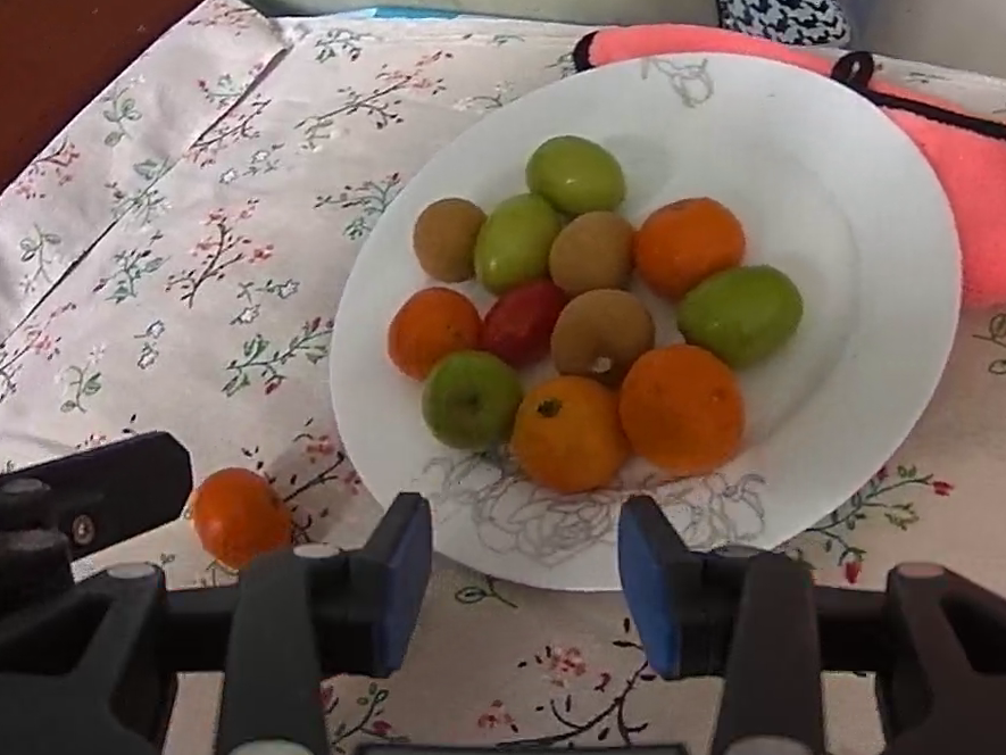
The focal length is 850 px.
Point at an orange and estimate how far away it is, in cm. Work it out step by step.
Location: (678, 400)
Endpoints: (681, 345), (681, 474)
Apparent span = 474 − 345 = 129 px
Physical span ≈ 3.4 cm
Depth = focal length × physical span / apparent span = 850 × 3.4 / 129 = 22.4 cm
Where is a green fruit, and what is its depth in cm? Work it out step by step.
Location: (741, 313)
Endpoints: (699, 346), (789, 279)
Apparent span = √((789 − 699)² + (346 − 279)²) = 112 px
Physical span ≈ 3.2 cm
Depth = focal length × physical span / apparent span = 850 × 3.2 / 112 = 24.3 cm
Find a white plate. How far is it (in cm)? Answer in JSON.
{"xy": [836, 200], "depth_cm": 26.1}
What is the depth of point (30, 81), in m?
0.408
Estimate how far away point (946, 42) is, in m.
0.828
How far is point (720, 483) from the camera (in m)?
0.216
